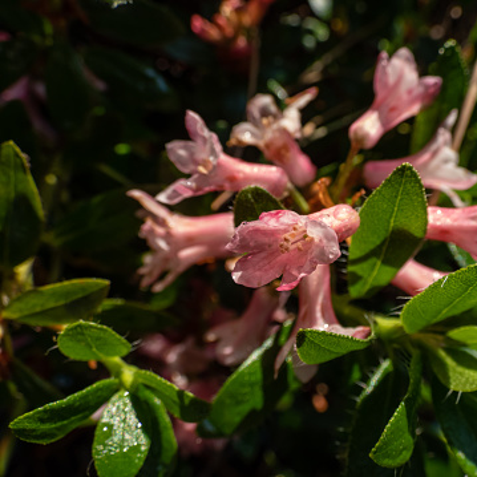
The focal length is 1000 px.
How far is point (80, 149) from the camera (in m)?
0.142
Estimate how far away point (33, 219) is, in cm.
12.1
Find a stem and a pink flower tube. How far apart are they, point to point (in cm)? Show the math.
Stem: pixel (344, 173), depth ≈ 11.8 cm
Pink flower tube: pixel (214, 166), depth ≈ 11.4 cm
Gap across the image ≈ 1.5 cm
Depth gap = 11.8 - 11.4 = 0.4 cm
Straight-line distance = √(gap across the image² + depth gap²) = √(1.5² + 0.4²) = 1.6 cm
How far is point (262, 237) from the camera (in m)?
0.102
